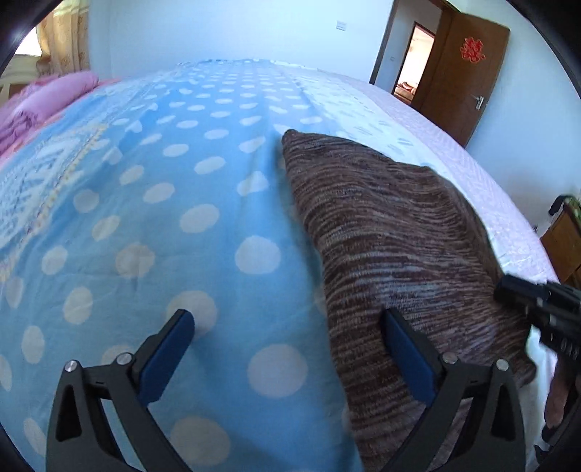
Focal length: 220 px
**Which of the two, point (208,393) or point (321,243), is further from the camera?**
point (321,243)

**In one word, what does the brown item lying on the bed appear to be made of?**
Fabric

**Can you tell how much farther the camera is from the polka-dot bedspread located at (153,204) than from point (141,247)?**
about 2.6 cm

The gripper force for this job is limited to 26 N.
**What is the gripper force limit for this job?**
26 N

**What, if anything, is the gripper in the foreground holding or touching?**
The gripper is touching the brown cloth on the bed.

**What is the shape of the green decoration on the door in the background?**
The decoration is red, not green.

